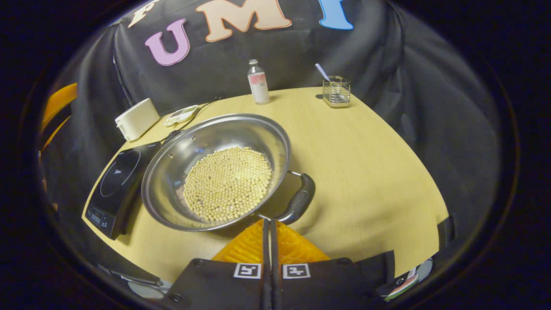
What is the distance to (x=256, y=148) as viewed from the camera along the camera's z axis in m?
0.327

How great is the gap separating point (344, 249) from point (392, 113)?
867 mm

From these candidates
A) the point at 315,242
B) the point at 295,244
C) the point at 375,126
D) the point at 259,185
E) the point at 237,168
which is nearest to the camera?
the point at 295,244

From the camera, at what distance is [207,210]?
229mm

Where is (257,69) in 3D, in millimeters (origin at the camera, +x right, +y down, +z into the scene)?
(-61, -340, 463)

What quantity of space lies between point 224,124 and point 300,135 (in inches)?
7.18

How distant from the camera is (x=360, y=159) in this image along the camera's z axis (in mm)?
284

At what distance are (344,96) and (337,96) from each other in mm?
24

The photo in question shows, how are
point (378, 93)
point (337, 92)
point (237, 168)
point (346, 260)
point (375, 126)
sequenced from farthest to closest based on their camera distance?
1. point (378, 93)
2. point (337, 92)
3. point (375, 126)
4. point (237, 168)
5. point (346, 260)

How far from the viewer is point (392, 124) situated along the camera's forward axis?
0.709 metres

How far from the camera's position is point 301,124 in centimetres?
40.9

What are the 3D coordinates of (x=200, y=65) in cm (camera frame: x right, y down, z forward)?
(-35.0, -48.8, 55.8)

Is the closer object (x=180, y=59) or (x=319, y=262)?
(x=319, y=262)

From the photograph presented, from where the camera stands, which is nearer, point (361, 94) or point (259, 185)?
point (259, 185)

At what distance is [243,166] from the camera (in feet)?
0.985

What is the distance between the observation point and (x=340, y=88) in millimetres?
415

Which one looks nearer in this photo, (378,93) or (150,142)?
(150,142)

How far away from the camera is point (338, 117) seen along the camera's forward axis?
413 millimetres

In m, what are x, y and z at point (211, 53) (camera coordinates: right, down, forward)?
(-0.283, -0.525, 0.517)

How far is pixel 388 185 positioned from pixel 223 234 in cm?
29.8

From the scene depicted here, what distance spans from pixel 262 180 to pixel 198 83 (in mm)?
689

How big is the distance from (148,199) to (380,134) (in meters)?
0.520

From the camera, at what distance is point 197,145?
32.8 centimetres
